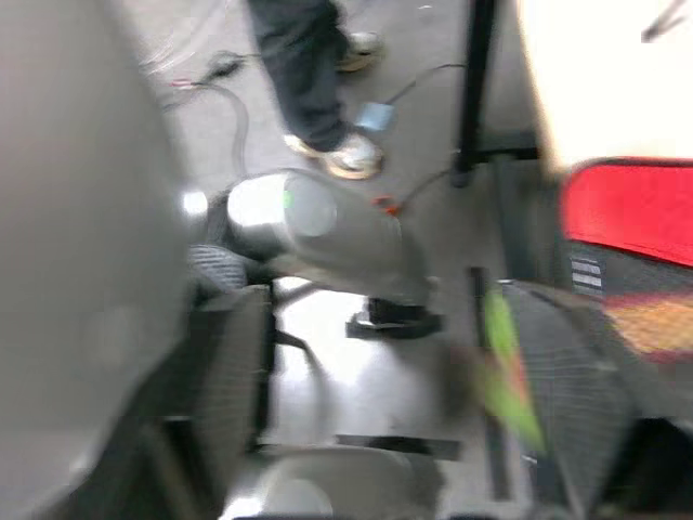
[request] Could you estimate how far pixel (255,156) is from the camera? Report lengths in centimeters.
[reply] 116.7 centimeters
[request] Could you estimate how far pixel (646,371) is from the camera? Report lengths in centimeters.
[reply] 6.8 centimeters
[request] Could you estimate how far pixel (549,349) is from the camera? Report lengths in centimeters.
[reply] 8.6 centimeters
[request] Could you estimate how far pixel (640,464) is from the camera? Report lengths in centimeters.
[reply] 6.5 centimeters
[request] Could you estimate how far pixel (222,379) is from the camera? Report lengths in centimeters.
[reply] 7.6 centimeters
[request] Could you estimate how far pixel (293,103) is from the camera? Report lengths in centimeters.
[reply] 88.3 centimeters
